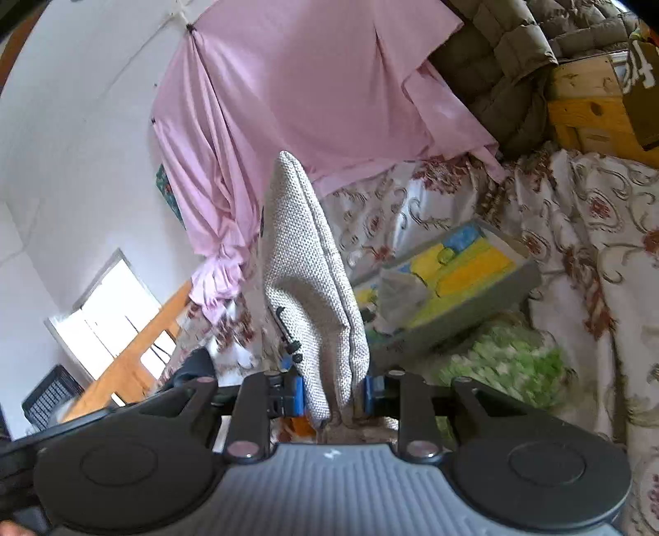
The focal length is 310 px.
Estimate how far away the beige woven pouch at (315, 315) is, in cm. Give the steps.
Physical span ≈ 9.1 cm
Opposite edges: (269, 187), (351, 413)
Apparent span = √((351 - 269)² + (413 - 187)²) = 240 px
Depth = focal length · physical span / apparent span = 310 · 9.1 / 240 = 11.8 cm
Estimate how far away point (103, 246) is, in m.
1.428
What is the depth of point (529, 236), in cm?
40.9
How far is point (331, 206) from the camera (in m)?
0.759
